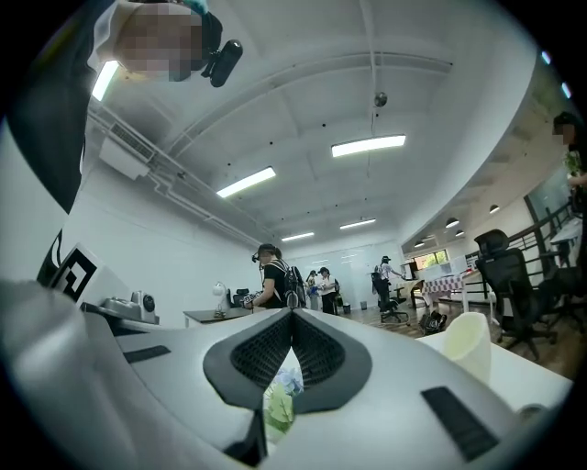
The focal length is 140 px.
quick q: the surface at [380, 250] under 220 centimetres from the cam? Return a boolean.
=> false
